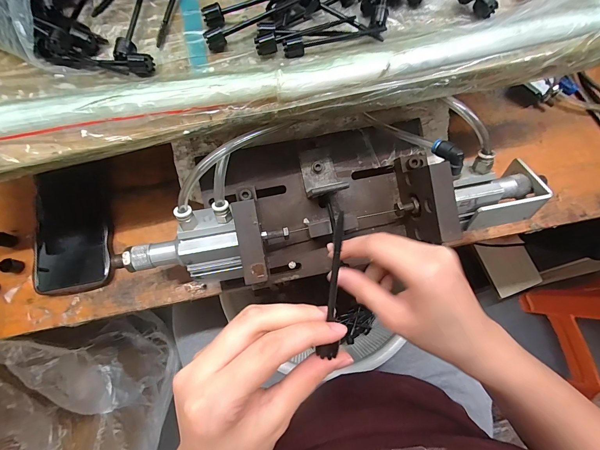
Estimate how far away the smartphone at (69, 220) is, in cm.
33.8
